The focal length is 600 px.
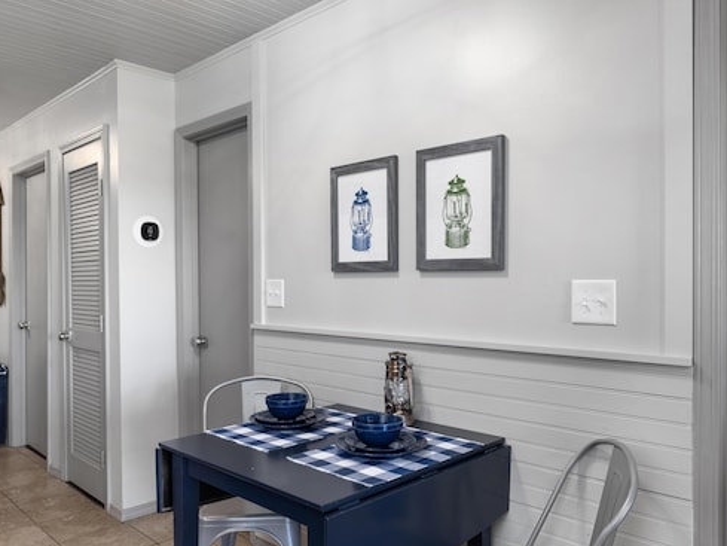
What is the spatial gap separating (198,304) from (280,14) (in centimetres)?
163

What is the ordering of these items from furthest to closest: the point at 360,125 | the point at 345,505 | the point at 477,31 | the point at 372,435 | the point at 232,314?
1. the point at 232,314
2. the point at 360,125
3. the point at 477,31
4. the point at 372,435
5. the point at 345,505

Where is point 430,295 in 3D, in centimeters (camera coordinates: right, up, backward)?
(24, -8, -214)

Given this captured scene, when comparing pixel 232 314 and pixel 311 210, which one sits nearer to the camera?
pixel 311 210

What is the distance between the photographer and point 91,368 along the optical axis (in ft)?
11.4

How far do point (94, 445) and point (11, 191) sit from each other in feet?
7.32

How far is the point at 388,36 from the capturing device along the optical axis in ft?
7.49

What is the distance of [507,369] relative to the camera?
6.23 feet

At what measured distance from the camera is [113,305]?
127 inches

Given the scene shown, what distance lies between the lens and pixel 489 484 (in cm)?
180

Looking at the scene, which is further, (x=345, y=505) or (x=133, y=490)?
(x=133, y=490)

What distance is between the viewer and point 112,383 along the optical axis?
3233 millimetres

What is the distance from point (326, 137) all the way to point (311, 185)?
216 millimetres

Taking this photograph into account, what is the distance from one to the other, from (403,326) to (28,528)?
92.3 inches

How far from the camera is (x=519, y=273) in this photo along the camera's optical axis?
1884mm

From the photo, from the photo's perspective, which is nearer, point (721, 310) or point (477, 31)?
point (721, 310)

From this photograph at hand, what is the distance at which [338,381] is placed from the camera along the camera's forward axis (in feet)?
8.13

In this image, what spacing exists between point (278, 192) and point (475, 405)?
1.37 m

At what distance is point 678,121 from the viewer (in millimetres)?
1545

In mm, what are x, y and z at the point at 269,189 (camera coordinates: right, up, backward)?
(-443, 393, -2824)

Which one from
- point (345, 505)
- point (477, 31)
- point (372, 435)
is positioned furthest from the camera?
point (477, 31)

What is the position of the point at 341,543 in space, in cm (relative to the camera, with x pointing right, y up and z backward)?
(-5, -62, -136)

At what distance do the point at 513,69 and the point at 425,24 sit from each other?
431 mm
